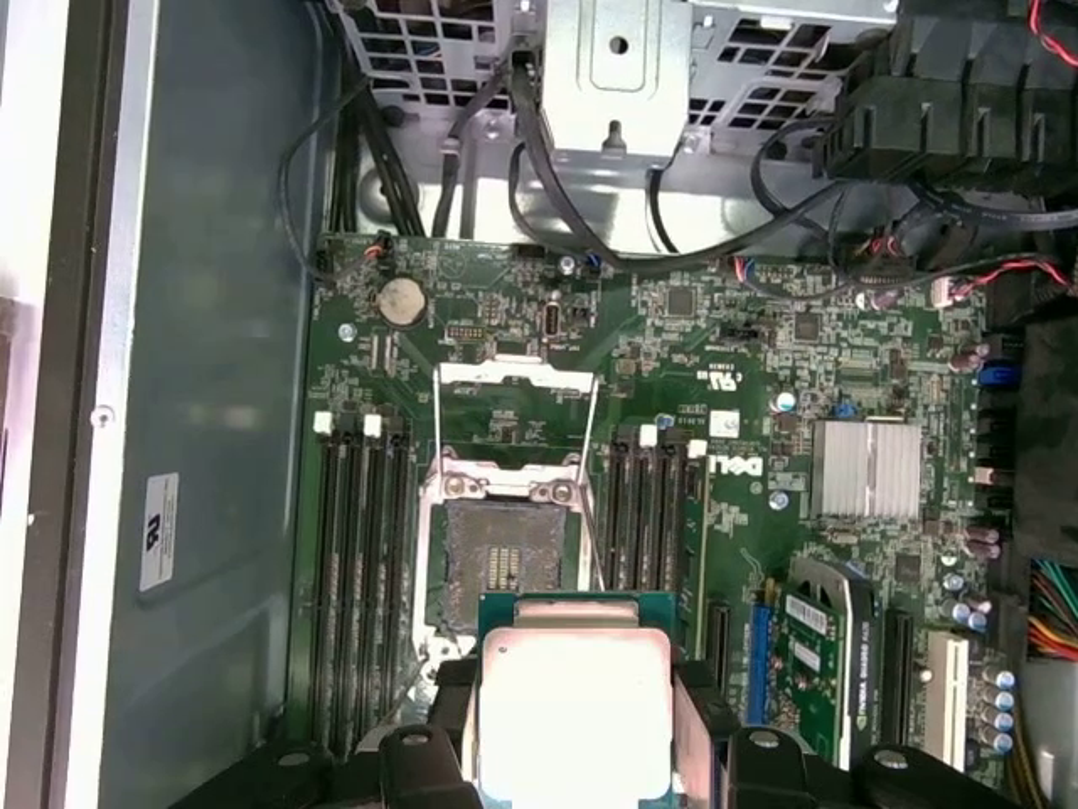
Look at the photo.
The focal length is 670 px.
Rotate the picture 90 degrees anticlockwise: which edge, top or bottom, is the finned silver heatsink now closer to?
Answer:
top
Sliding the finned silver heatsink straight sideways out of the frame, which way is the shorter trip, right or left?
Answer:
right
